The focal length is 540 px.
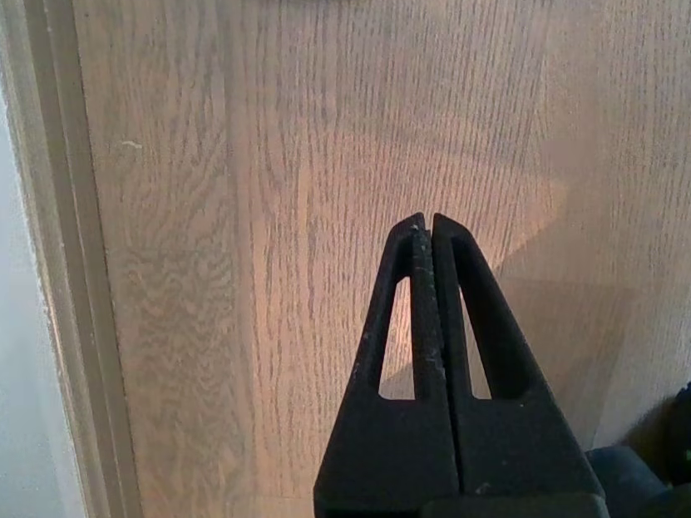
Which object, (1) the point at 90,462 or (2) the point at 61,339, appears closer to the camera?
(2) the point at 61,339

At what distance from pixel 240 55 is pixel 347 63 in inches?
3.31

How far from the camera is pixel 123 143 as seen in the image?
469 mm

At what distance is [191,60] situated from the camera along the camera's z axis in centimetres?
43.9

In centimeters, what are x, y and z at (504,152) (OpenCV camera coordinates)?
(13.4, -8.9, 45.1)

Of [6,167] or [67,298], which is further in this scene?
[67,298]

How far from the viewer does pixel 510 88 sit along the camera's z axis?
1.414 ft

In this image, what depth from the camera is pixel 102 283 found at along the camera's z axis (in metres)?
0.507

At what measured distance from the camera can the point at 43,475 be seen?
476mm

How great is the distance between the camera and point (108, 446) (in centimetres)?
55.1

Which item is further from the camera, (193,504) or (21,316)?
(193,504)

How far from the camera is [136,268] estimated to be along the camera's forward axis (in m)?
0.515

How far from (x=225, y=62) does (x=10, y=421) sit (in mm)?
322

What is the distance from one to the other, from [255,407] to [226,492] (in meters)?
0.128

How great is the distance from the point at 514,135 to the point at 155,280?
348mm

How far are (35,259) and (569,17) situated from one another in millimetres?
451

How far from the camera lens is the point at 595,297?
49.6cm

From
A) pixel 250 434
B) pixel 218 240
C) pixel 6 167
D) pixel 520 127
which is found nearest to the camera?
pixel 6 167

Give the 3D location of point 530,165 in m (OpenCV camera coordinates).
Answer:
(0.157, -0.080, 0.454)

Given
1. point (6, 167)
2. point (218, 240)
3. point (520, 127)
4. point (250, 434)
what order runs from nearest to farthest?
1. point (6, 167)
2. point (520, 127)
3. point (218, 240)
4. point (250, 434)

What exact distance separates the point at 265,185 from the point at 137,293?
0.547ft

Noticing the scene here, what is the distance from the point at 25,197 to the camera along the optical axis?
41.3 centimetres

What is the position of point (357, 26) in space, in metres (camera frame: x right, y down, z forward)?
(0.009, -0.180, 0.422)
